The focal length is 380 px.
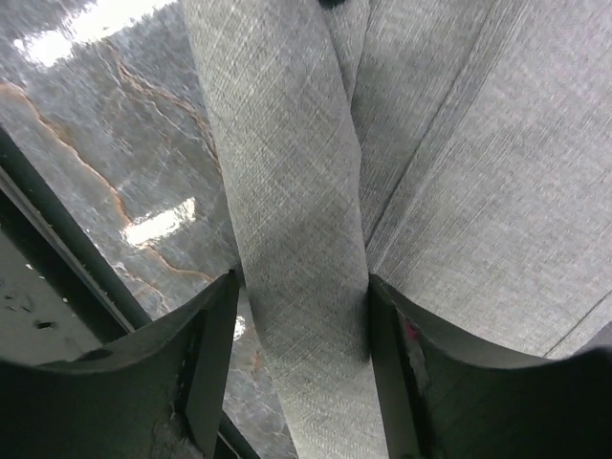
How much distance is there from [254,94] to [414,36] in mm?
60

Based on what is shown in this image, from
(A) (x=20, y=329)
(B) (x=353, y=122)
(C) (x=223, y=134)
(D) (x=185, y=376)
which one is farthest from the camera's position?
(A) (x=20, y=329)

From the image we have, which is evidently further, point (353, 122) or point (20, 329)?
point (20, 329)

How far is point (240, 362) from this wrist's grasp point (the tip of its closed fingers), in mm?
53

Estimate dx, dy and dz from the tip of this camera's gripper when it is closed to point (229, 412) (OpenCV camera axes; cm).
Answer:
(-3.5, 6.9, 3.4)

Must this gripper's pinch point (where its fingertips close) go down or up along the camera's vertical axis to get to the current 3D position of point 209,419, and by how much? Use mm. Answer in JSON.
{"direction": "down", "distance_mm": 34}

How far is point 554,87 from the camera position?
13.3cm

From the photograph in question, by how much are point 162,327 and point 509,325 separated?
15.9 cm

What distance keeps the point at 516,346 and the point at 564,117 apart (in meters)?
0.110

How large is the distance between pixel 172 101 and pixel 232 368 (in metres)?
0.117

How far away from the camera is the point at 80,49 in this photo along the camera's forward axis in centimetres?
11.5

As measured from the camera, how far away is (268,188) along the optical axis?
0.367 ft

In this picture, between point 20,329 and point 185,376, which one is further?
point 20,329

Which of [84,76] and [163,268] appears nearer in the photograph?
[84,76]

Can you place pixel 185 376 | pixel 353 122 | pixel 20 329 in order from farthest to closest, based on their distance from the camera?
pixel 20 329 > pixel 353 122 > pixel 185 376

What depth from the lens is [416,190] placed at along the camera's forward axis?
144mm

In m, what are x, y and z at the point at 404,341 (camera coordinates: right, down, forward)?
(0.024, 0.027, 0.091)

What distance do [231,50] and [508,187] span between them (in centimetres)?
11.5

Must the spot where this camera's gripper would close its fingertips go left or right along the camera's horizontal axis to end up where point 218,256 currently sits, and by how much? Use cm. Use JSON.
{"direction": "left", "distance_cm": 3.2}

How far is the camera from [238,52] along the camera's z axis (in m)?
0.099

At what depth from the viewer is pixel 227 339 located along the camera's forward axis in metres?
0.130

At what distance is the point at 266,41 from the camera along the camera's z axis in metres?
0.098

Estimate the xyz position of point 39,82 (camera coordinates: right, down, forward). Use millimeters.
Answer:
(-84, -47, 118)

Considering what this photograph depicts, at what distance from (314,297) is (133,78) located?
0.302 feet

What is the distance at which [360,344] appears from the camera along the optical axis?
132 millimetres

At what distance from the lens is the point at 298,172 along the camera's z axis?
0.111m

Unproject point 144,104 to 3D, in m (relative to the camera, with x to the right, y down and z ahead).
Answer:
(-0.053, -0.042, 0.123)
